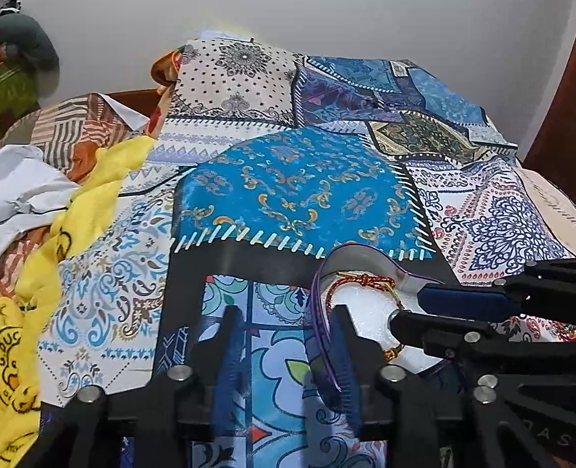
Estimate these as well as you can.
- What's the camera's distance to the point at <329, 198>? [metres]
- ~0.275 m
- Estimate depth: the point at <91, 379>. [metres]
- ~0.167 m
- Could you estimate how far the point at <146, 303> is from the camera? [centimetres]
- ~19.8 cm
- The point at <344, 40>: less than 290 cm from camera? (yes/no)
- yes
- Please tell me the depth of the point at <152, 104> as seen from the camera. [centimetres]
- ~75.2 cm
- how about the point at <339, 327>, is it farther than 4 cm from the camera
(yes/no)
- yes
